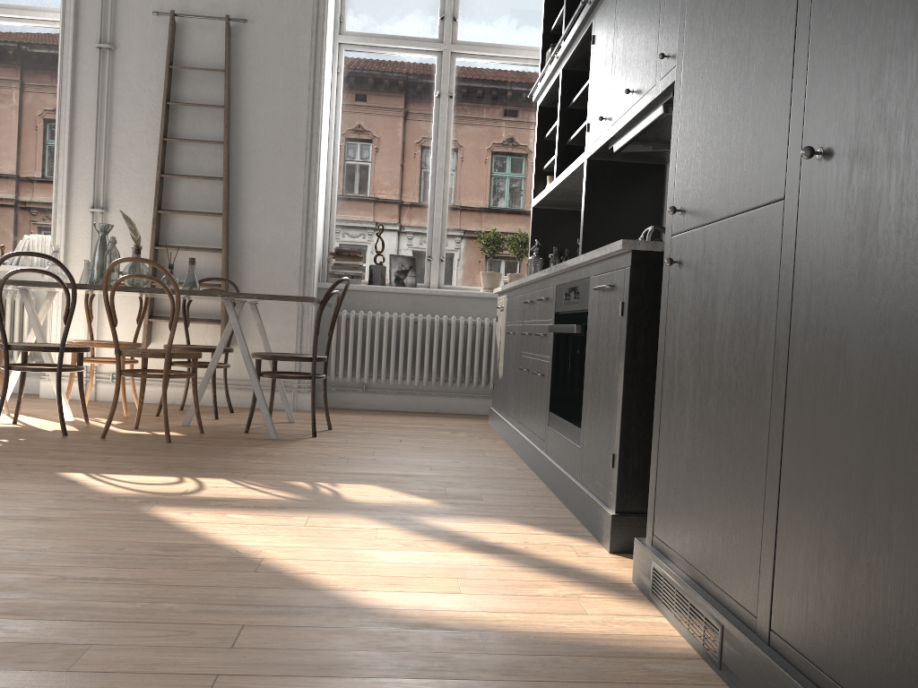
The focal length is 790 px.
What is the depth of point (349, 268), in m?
6.155
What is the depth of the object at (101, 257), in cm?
474.9
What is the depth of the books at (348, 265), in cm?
616.4
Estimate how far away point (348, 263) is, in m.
6.158
